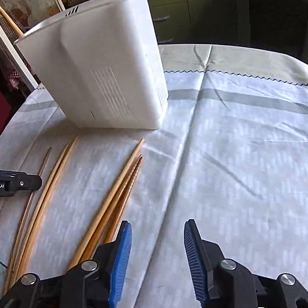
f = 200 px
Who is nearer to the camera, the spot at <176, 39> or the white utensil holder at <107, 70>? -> The white utensil holder at <107, 70>, by the look of it.
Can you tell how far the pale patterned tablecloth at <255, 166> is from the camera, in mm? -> 190 mm, roughly.
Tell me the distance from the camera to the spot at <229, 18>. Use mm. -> It's roughly 1339 mm from the lens.
